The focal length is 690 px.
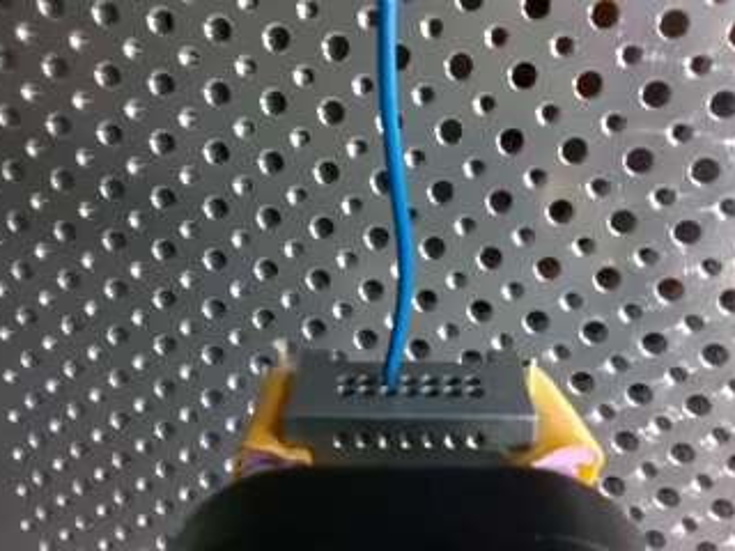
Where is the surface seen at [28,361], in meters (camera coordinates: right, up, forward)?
(-0.143, -0.037, 0.300)

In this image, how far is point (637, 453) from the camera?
0.249m

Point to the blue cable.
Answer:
(400, 207)

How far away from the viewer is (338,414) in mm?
112

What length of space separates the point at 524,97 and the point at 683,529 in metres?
0.173

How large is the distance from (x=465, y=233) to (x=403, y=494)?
0.164 m

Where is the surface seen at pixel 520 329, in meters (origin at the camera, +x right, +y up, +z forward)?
(0.054, -0.019, 0.244)

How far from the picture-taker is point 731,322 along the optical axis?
0.226 metres

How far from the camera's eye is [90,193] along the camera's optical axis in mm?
264

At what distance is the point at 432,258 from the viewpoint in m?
0.244

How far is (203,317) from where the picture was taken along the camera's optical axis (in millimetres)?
272

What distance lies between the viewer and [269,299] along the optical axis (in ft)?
0.859

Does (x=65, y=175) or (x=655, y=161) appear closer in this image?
(x=655, y=161)

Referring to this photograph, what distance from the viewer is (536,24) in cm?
21.0

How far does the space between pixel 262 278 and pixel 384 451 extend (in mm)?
157

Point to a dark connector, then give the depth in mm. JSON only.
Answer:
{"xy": [412, 402], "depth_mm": 113}

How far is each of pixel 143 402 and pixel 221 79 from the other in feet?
0.462

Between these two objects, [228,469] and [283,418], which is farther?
[228,469]

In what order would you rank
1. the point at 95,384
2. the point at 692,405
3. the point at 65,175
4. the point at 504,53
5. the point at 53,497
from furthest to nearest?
the point at 53,497
the point at 95,384
the point at 65,175
the point at 692,405
the point at 504,53
